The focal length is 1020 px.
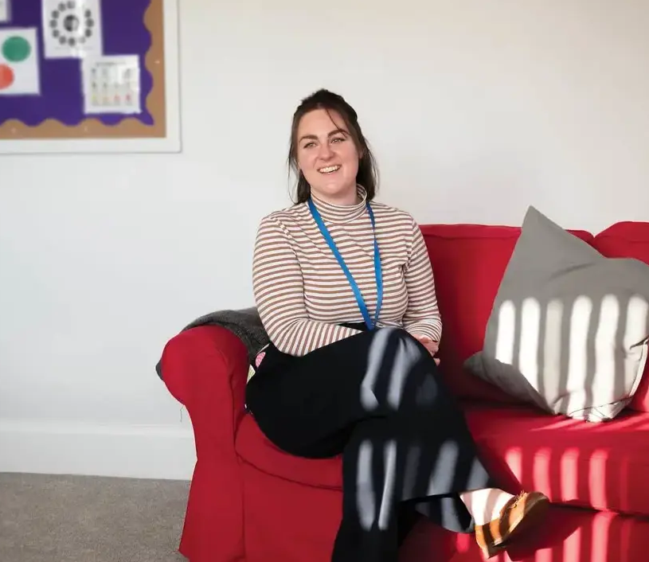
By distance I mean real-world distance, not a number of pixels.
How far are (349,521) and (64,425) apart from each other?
163cm

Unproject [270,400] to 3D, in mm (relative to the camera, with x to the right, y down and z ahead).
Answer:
(-127, 281, 2366)

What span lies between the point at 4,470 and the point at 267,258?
5.14 ft

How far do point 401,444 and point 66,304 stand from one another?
5.62 feet

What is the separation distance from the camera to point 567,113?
3.17m

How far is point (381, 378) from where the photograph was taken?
2190mm

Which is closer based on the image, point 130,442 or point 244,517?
point 244,517

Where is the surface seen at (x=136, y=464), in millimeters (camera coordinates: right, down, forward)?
(-638, 623, 3414)

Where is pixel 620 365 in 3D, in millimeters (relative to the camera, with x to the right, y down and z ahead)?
(680, 196, 2355)

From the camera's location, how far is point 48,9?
335cm

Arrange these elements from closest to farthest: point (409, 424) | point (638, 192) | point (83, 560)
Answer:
point (409, 424)
point (83, 560)
point (638, 192)

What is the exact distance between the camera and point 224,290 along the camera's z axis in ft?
11.1

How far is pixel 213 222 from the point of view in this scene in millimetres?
3374

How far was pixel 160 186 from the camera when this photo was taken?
133 inches

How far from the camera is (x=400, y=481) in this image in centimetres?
213

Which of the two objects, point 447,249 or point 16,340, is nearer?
point 447,249

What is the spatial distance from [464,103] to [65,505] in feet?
5.75

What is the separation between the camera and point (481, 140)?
3.21 meters

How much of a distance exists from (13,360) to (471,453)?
1.97m

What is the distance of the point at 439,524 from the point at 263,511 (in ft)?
1.49

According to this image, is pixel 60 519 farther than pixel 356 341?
Yes

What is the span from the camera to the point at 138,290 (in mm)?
3428

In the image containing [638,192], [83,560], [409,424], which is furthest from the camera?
[638,192]
